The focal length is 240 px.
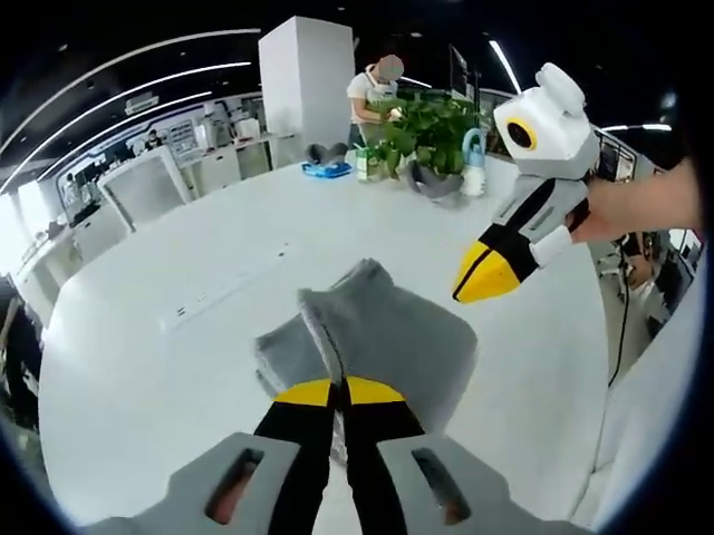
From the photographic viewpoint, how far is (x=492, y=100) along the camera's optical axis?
402.3 centimetres

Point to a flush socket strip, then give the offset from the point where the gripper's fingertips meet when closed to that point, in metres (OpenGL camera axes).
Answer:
(223,295), offset (-0.188, 0.013, -0.199)

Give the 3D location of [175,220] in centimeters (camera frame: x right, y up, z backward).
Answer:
(-55.3, 16.3, -59.2)

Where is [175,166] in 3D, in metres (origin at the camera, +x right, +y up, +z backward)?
(-0.683, 0.413, -0.676)

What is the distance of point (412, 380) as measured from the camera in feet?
0.666

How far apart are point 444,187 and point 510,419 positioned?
518mm

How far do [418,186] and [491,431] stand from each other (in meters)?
0.605

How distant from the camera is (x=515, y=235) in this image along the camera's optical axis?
0.136 m

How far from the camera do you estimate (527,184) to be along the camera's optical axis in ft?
0.490

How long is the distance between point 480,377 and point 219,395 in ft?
0.923

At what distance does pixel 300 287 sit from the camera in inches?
13.24

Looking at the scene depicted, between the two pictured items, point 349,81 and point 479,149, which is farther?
point 349,81

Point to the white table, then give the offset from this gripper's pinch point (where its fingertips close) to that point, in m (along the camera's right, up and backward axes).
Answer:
(167,379), offset (-0.221, -0.083, -0.080)

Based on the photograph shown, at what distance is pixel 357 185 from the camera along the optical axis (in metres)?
0.685

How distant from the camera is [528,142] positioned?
112mm

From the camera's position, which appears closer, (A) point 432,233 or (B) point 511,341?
(B) point 511,341

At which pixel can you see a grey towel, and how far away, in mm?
(391,334), 228 mm

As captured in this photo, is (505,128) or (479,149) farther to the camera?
(479,149)

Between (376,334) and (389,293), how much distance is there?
0.051 meters

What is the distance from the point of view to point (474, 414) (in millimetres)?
176
